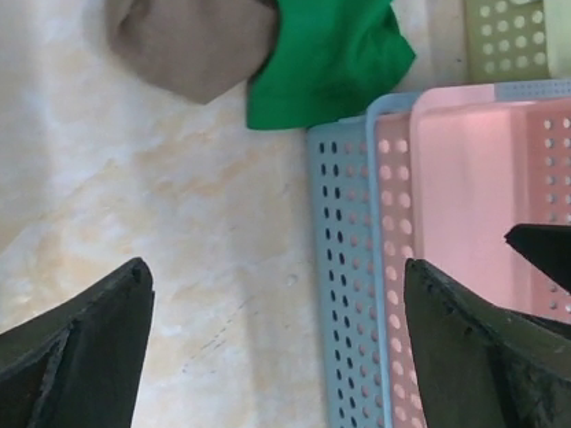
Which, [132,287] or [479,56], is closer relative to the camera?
[132,287]

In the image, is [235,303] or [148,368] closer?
[148,368]

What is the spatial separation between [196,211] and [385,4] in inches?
7.52

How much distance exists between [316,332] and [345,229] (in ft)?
0.316

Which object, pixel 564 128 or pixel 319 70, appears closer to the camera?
pixel 319 70

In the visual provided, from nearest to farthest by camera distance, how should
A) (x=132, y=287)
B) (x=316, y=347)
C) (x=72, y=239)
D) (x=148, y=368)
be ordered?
(x=132, y=287) → (x=72, y=239) → (x=148, y=368) → (x=316, y=347)

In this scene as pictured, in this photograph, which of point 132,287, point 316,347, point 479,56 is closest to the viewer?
point 132,287

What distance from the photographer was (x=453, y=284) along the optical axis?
0.399 ft

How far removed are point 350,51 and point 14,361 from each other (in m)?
0.324

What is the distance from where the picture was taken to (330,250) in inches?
14.55

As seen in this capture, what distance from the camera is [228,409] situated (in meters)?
0.372

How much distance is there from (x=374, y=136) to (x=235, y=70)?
10.0cm

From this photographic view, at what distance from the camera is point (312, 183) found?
1.241 ft

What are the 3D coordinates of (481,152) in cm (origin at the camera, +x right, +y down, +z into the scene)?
(15.4, -4.8, 42.3)

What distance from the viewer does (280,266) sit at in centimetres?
38.1

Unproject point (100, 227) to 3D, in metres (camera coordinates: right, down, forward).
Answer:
(-0.110, 0.008, 0.317)

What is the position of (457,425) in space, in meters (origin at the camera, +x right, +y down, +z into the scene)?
(0.033, 0.041, 0.105)

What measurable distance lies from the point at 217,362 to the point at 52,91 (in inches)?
7.94

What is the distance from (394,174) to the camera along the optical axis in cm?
29.6

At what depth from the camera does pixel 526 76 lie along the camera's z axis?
0.397 meters

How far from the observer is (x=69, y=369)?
0.091 meters

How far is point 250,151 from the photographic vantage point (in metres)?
0.361

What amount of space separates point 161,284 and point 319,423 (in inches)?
6.74
